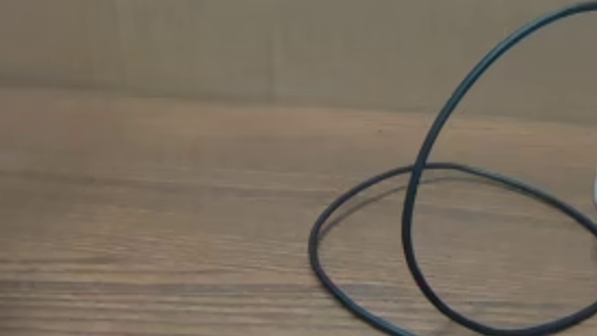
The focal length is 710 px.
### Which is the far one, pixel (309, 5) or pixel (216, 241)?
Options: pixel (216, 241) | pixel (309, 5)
pixel (309, 5)

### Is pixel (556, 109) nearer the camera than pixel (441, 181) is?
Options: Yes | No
No

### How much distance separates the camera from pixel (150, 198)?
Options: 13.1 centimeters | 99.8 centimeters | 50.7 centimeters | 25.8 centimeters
50.7 centimeters

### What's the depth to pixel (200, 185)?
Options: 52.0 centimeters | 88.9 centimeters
52.0 centimeters

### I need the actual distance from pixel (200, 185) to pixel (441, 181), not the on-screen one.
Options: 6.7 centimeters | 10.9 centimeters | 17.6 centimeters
17.6 centimeters

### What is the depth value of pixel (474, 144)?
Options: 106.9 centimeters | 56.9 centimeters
56.9 centimeters

